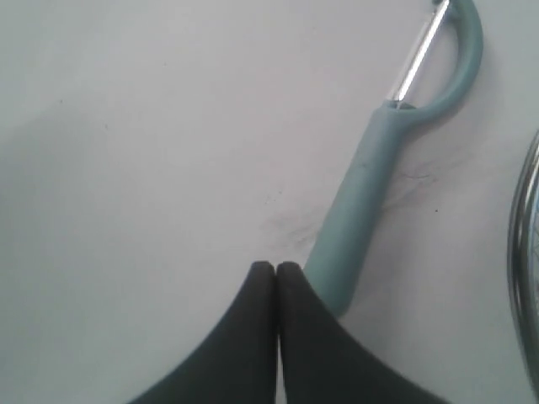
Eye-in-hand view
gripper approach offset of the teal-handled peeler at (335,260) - 5.1 cm
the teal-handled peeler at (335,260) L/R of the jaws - right
